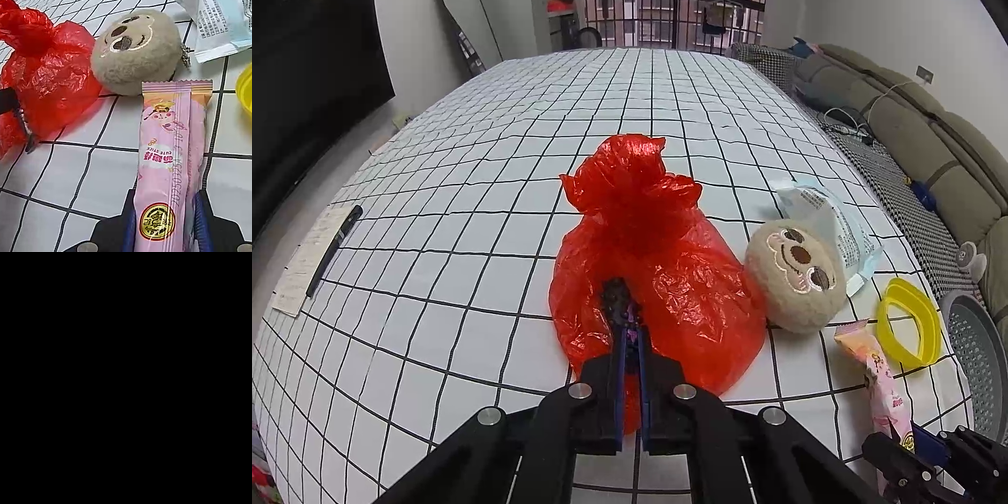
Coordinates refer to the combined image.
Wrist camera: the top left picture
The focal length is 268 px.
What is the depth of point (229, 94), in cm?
16.4
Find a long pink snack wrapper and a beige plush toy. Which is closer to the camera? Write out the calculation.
Long pink snack wrapper: at (171, 164), depth ≈ 11.2 cm
Beige plush toy: at (139, 51), depth ≈ 16.1 cm
Depths: 11.2 < 16.1
Closer: long pink snack wrapper
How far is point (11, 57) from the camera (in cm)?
18.6
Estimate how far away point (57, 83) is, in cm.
18.1
